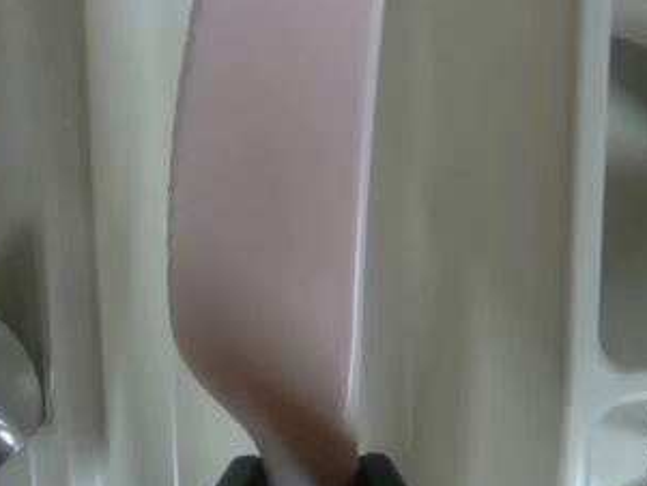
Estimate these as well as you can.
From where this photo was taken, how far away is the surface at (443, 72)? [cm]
Roughly 13.5 cm from the viewpoint.
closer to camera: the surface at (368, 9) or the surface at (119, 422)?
Pretty sure it's the surface at (368, 9).
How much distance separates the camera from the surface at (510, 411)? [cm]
Depth: 13.0 cm.
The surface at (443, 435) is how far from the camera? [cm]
It's about 14.7 cm away.
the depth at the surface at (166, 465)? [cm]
Close to 15.1 cm.
